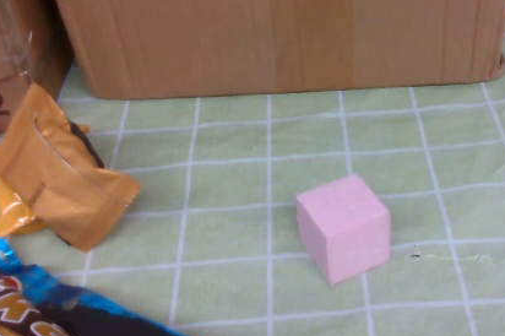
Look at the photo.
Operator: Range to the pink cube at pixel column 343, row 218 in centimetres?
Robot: 37.0
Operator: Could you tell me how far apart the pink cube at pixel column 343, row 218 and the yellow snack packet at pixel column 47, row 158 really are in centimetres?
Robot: 15.6
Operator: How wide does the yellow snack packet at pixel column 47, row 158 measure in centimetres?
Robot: 4.7
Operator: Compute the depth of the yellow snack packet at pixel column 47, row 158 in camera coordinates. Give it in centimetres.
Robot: 38.5
